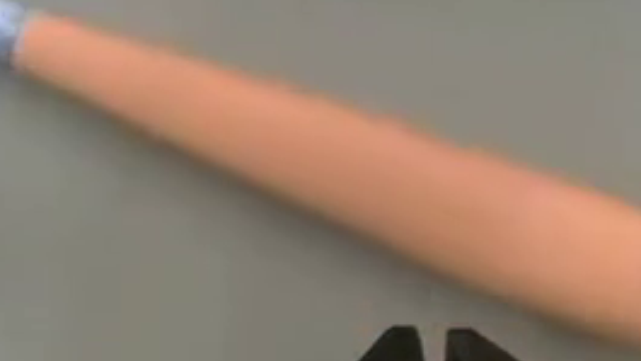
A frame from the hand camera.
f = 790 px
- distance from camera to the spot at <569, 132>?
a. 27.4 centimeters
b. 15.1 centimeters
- b.
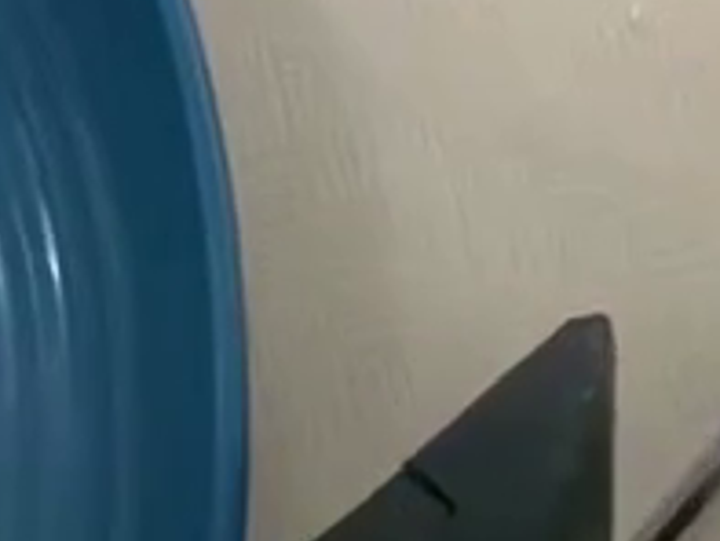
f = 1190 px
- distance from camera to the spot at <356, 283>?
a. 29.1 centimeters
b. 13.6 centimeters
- b.
